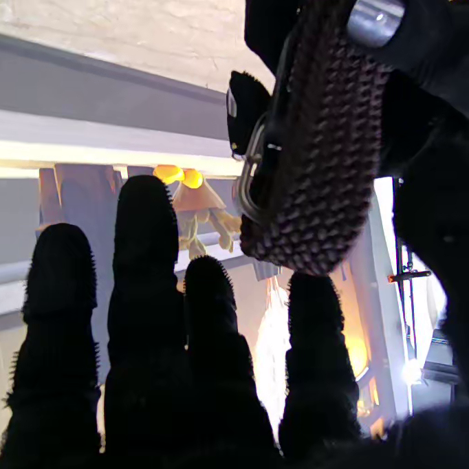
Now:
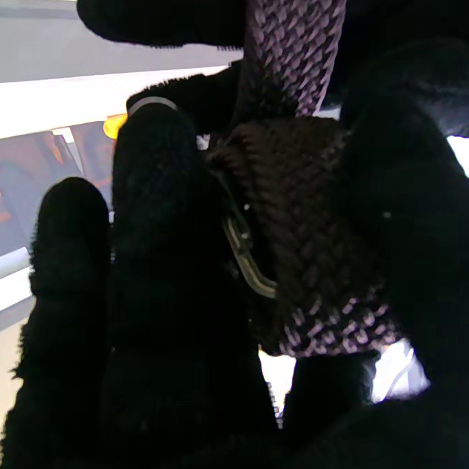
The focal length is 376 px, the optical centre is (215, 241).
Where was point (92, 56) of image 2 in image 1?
[158, 115]
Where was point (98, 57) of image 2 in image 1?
[163, 117]
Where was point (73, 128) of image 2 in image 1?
[129, 168]
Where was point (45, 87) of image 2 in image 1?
[114, 131]
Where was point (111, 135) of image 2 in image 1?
[157, 180]
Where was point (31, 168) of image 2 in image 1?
[90, 191]
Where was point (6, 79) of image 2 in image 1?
[87, 119]
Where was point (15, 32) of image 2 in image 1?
[102, 86]
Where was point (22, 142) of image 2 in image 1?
[87, 169]
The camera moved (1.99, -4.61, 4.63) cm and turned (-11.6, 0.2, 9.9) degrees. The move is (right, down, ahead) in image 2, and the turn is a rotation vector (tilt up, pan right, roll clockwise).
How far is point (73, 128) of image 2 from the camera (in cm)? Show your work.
Match in image 1: (129, 168)
Lens distortion: small
Corrected for the turn = (129, 168) rotated by (11.6, -0.2, -9.9) degrees = (104, 102)
Parallax in x = 104 - 73 = 31 px
Pixels from centre = 104 - 215 = -111 px
Depth = (focal length · move right - pixels from centre · move ahead) / parallax = (376 · 1.99 - (-111) · 4.63) / 31 = (748.24 - (-513.93)) / 31 = 1262.17 / 31 = 40.7 cm
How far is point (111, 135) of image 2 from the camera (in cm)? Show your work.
Match in image 1: (157, 180)
Lens distortion: small
Corrected for the turn = (157, 180) rotated by (11.6, -0.2, -9.9) degrees = (136, 110)
Parallax in x = 136 - 111 = 25 px
Pixels from centre = 136 - 215 = -79 px
Depth = (focal length · move right - pixels from centre · move ahead) / parallax = (376 · 1.99 - (-79) · 4.63) / 25 = (748.24 - (-365.77)) / 25 = 1114.01 / 25 = 44.6 cm
